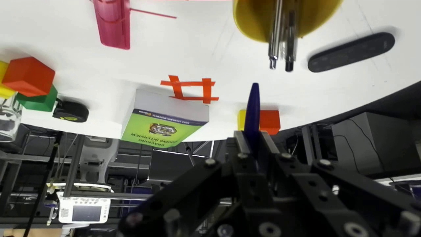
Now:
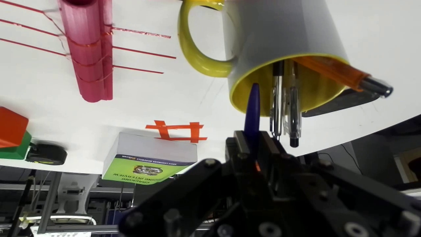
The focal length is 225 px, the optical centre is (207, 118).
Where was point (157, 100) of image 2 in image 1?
[171, 51]
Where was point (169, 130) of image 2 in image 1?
[182, 87]
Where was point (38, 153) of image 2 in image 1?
[64, 109]
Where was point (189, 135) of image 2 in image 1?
[202, 94]
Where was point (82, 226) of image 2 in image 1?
[102, 193]
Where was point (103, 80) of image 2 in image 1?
[122, 22]
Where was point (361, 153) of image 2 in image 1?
[379, 133]
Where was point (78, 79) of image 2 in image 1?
[99, 21]
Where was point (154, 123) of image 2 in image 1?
[168, 79]
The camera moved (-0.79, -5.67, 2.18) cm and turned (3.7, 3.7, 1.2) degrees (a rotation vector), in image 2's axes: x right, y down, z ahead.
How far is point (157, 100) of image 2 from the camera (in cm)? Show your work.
In image 1: (171, 51)
Lens distortion: small
Without the rotation = (171, 51) rotated by (-3.7, -3.7, -1.2) degrees = (155, 67)
Shift in y = 67 − 100 = -33 px
Pixels from centre = 67 − 118 = -51 px
Depth = (focal length × move down − pixels from centre × move ahead) / shift = (225 × (-5.67) − (-51) × 2.18) / (-33) = (-1275.75 − (-111.18)) / (-33) = -1164.57 / (-33) = 35.3 cm
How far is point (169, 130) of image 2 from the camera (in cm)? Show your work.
In image 1: (182, 87)
Lens distortion: small
Without the rotation = (182, 87) rotated by (-3.7, -3.7, -1.2) degrees = (167, 102)
Shift in y = 102 − 130 = -28 px
Pixels from centre = 102 − 118 = -16 px
Depth = (focal length × move down − pixels from centre × move ahead) / shift = (225 × (-5.67) − (-16) × 2.18) / (-28) = (-1275.75 − (-34.88)) / (-28) = -1240.87 / (-28) = 44.3 cm
